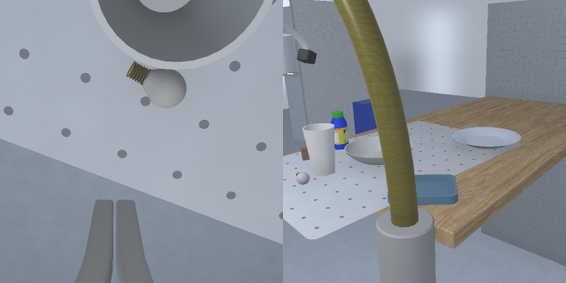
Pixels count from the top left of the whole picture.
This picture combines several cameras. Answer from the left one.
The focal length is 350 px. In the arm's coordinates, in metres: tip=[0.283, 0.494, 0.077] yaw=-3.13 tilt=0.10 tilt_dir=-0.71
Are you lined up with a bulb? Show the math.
Bulb: pixel (160, 84)
Going straight down, the gripper lands at: (128, 108)
Offset right in the image ≈ 0.021 m
Offset up in the image ≈ 0.025 m
Image right, in the arm's axes = (cos(yaw), sin(yaw)) = (cos(-3.13), sin(-3.13)) = (-1.000, -0.012)
Image up, in the arm's axes = (-sin(yaw), cos(yaw)) = (0.012, -1.000)
Move = offset right × image right + offset up × image up = 0.021 × (-1.000, -0.012) + 0.025 × (0.012, -1.000) = (-0.021, -0.025) m
New position = tip + move = (0.283, 0.494) + (-0.021, -0.025) = (0.262, 0.469) m
Length of the move = √((-0.021)² + (-0.025)²) = 0.033 m
Lined up (within 0.02 m)? 0.033 ≥ 0.02, so no
